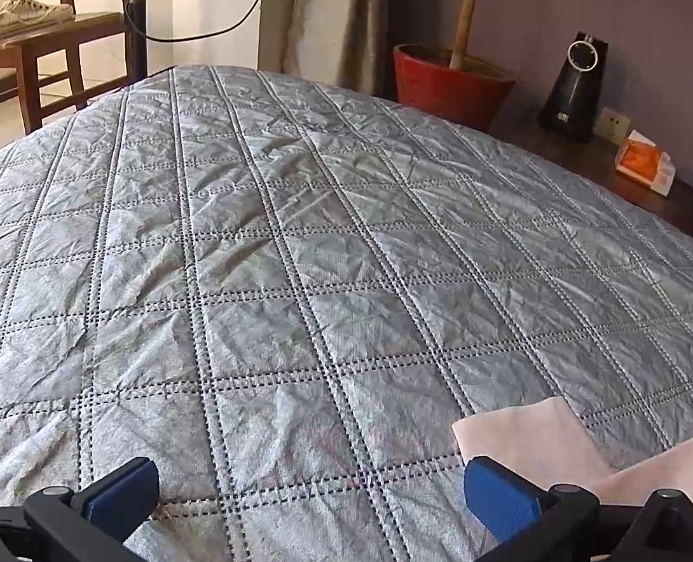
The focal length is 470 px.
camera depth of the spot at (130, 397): 0.129 meters.
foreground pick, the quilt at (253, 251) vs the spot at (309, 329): The spot at (309, 329).
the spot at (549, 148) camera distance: 0.902 meters.
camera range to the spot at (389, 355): 0.158 meters.
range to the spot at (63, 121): 0.291 meters.
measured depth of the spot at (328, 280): 0.183 meters.
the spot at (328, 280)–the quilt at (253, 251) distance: 0.034 meters.
